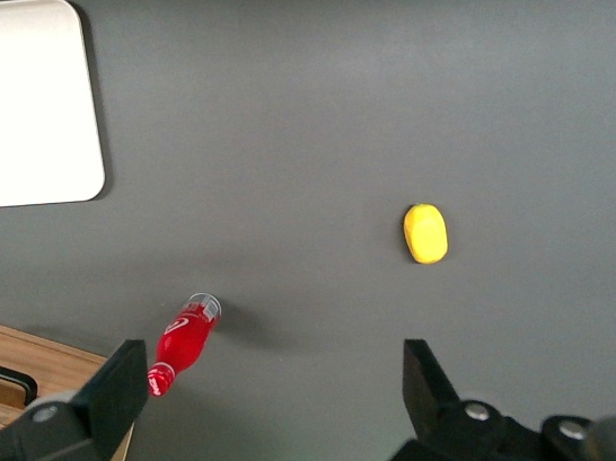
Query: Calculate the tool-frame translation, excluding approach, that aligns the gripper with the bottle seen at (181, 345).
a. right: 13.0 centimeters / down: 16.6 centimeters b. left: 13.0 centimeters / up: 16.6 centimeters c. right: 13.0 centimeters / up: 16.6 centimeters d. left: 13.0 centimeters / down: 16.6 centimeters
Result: d
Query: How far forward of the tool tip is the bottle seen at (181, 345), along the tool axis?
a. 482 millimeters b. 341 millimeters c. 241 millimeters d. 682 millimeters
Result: b
